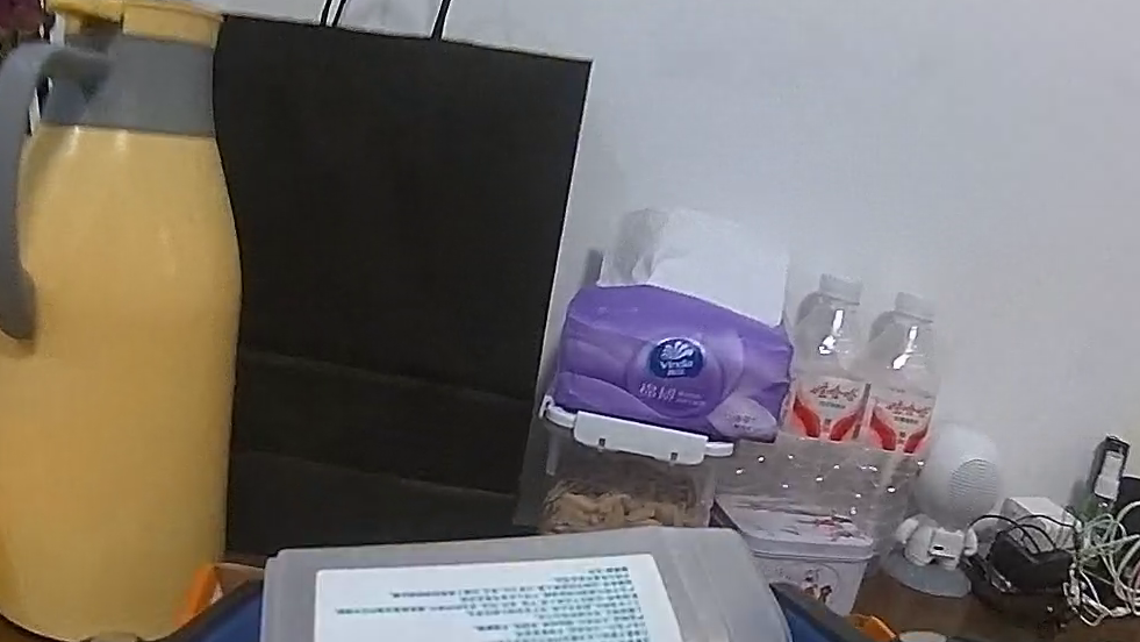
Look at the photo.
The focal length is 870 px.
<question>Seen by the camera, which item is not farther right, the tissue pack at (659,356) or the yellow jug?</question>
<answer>the yellow jug</answer>
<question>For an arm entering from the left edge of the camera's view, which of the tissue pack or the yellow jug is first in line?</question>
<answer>the yellow jug</answer>
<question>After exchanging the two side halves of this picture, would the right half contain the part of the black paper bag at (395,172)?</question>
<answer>yes</answer>
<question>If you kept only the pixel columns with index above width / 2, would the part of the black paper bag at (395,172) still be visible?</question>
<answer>no</answer>
